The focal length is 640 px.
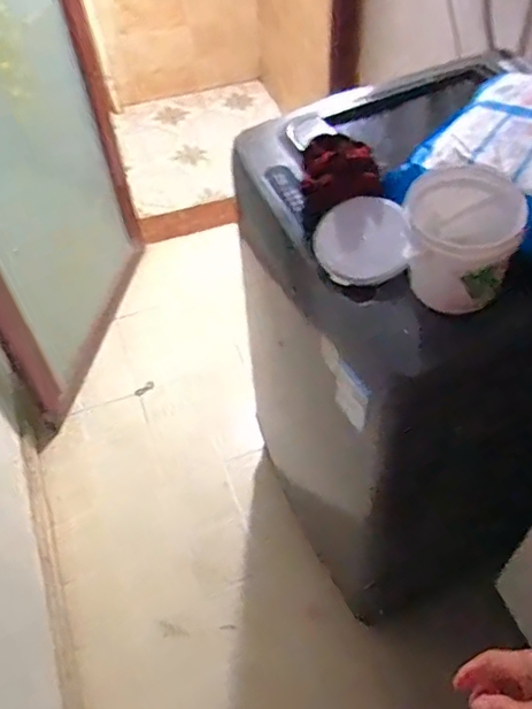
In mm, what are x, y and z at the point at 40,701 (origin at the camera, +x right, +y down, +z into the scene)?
(-366, 578, 1144)

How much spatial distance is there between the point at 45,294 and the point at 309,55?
1.26 metres

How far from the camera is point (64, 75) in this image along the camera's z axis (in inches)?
57.35

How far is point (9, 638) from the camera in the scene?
1116mm

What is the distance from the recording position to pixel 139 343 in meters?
1.84

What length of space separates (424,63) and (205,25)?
1.29 metres

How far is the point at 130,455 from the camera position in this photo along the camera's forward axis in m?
1.71

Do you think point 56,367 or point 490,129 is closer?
point 490,129

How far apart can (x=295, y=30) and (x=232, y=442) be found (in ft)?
4.63

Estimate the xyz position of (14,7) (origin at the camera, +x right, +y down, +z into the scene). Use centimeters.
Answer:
(-46.9, -66.2, 127.6)

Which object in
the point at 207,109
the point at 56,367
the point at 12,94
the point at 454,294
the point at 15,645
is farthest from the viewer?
the point at 207,109

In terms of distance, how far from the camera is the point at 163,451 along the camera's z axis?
1729 mm

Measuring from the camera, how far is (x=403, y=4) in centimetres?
138.7

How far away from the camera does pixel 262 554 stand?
4.883 ft

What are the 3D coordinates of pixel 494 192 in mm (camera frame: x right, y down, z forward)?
(253, -179, 671)

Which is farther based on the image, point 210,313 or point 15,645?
point 210,313

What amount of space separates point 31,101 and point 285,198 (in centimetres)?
78.0

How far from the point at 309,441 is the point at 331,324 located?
23.84 inches

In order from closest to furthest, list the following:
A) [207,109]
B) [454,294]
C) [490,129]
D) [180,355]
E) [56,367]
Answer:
1. [454,294]
2. [490,129]
3. [56,367]
4. [180,355]
5. [207,109]

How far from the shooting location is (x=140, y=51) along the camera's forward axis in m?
2.53

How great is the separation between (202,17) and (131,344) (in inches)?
52.47

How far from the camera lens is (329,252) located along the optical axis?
78.8 centimetres

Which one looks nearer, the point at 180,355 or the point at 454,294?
the point at 454,294
